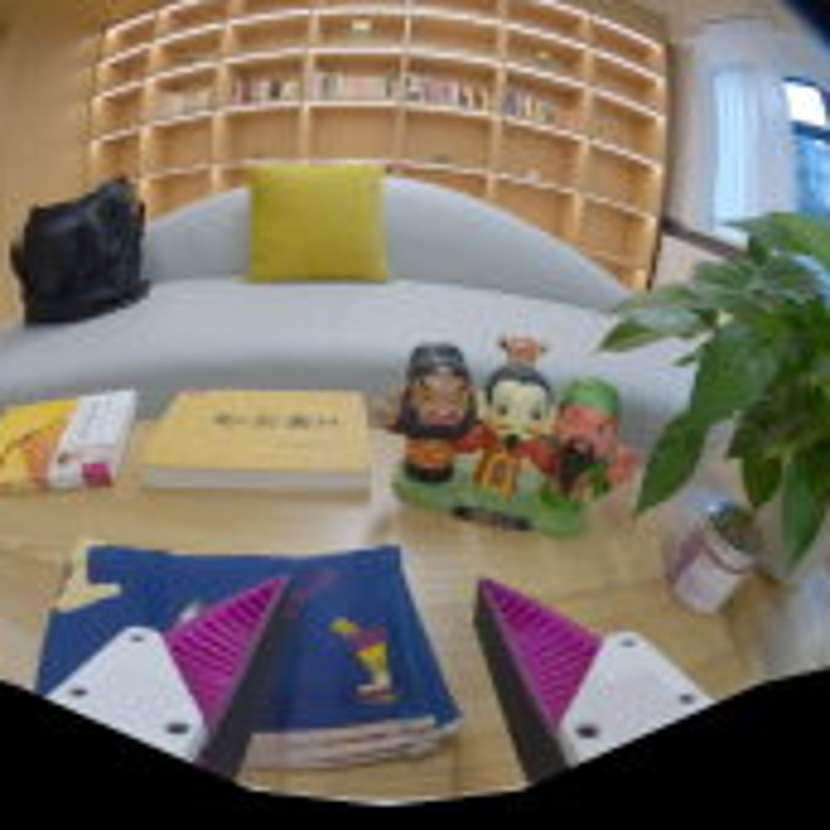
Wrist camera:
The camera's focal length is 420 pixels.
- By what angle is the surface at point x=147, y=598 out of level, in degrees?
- 23°
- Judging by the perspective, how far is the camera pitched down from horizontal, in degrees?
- 32°
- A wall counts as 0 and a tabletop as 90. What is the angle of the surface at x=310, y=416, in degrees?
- 89°
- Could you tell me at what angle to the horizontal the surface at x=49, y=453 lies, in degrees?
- 1°
